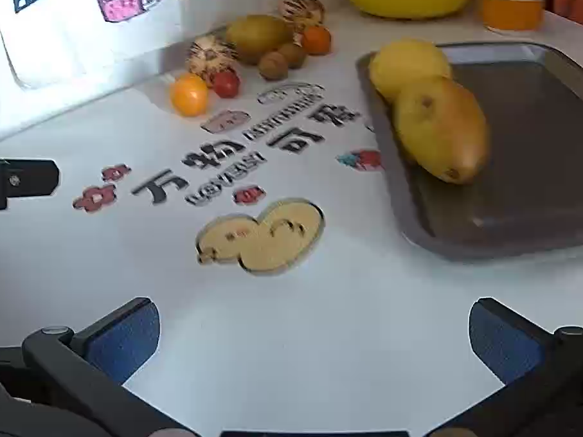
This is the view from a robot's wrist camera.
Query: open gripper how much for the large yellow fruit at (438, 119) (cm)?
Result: 5 cm wide.
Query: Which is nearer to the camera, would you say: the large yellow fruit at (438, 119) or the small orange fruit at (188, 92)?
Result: The nearer one is the large yellow fruit.
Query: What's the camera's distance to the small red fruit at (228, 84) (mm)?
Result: It's roughly 414 mm from the lens.
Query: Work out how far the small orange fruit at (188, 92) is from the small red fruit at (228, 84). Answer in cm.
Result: It comes to 5 cm.
